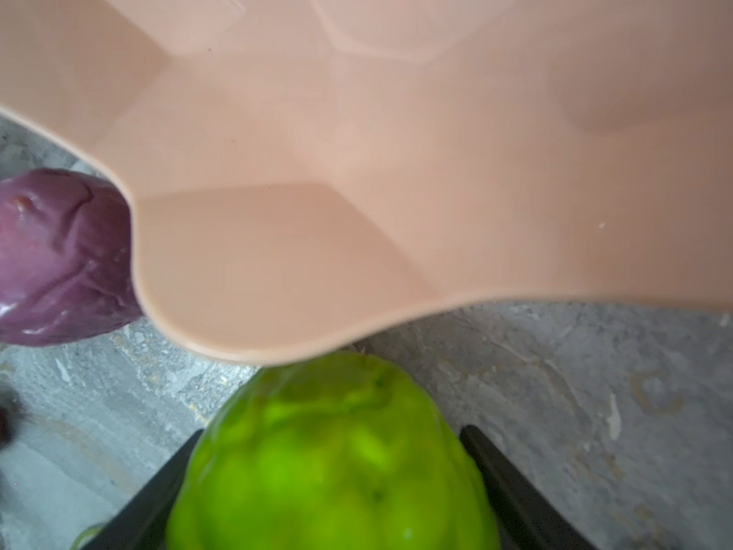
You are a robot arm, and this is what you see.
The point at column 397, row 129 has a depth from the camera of 93 millimetres.
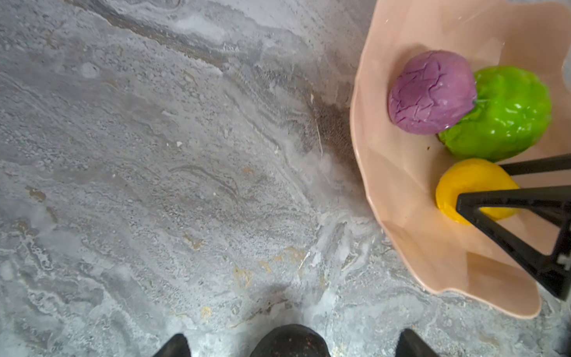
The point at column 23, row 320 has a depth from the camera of 157 millimetres.
